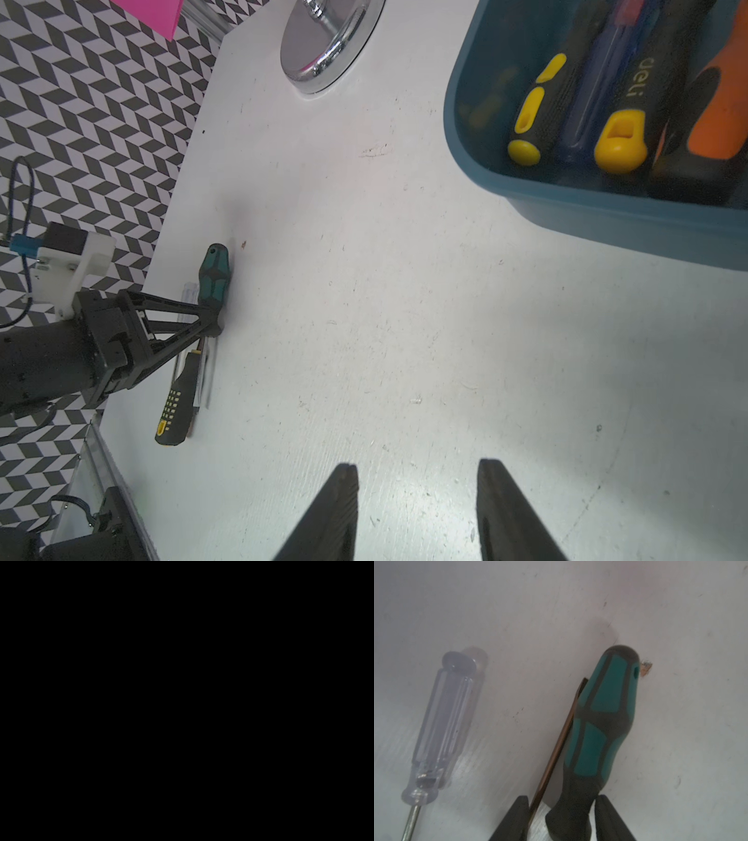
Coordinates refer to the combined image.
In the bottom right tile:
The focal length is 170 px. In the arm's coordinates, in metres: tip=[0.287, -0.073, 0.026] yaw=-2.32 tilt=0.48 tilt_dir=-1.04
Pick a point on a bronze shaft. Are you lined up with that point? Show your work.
Bronze shaft: pixel (559, 739)
Where the gripper would land: (547, 786)
Offset right in the image ≈ 0.007 m
Offset up in the image ≈ 0.027 m
Image right, in the arm's axes = (cos(yaw), sin(yaw)) = (cos(-2.32), sin(-2.32)) = (-0.681, -0.732)
Image up, in the arm's axes = (-sin(yaw), cos(yaw)) = (0.732, -0.681)
Move = offset right × image right + offset up × image up = 0.007 × (-0.681, -0.732) + 0.027 × (0.732, -0.681) = (0.015, -0.024) m
Goal = tip + move = (0.287, -0.073) + (0.015, -0.024) = (0.302, -0.097) m
Length of the move = √(0.015² + (-0.024)²) = 0.028 m
Lined up (within 0.02 m)? 0.028 ≥ 0.02, so no
